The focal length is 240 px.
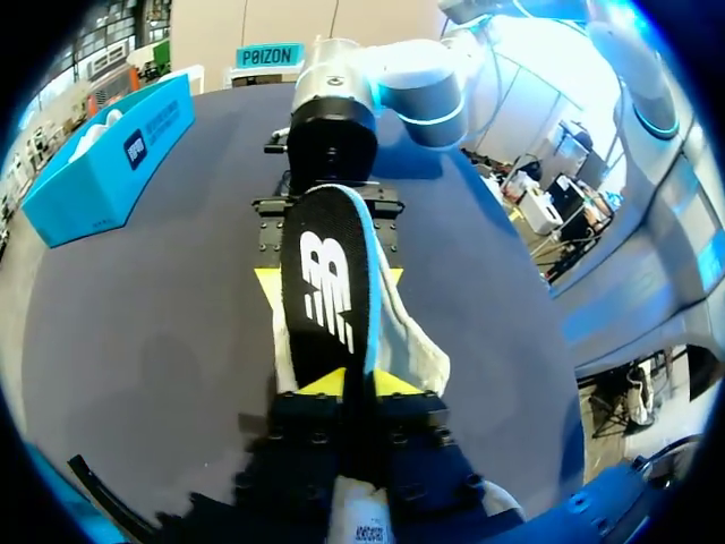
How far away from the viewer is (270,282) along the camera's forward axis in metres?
0.172

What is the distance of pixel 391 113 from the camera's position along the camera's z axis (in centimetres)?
52.1

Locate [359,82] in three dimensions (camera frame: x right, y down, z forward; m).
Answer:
(-0.001, -0.218, 0.202)

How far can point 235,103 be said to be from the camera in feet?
1.487

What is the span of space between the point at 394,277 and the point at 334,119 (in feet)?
0.405

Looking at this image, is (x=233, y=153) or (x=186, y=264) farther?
(x=233, y=153)

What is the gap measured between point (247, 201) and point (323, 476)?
304 mm

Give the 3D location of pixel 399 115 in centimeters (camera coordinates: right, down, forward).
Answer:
(5.4, -22.7, 27.6)

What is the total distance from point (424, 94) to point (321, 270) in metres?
0.249

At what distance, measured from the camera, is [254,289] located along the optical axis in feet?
0.714

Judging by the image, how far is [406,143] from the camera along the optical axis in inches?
17.02

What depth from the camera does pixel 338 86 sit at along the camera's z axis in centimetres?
18.6

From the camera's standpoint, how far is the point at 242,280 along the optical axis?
0.721 feet

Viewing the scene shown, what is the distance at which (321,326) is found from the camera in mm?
125

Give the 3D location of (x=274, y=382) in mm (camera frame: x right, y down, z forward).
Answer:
(-72, 88, 179)

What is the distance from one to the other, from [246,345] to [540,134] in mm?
3038

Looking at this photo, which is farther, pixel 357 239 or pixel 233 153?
pixel 233 153

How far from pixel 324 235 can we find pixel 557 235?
2526 mm

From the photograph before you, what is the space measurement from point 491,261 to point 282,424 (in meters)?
0.321

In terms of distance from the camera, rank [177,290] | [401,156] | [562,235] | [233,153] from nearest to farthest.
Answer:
[177,290] → [233,153] → [401,156] → [562,235]

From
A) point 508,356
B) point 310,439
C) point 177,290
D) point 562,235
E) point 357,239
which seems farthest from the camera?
point 562,235

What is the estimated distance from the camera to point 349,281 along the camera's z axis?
116 millimetres

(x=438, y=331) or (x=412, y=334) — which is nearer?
(x=412, y=334)
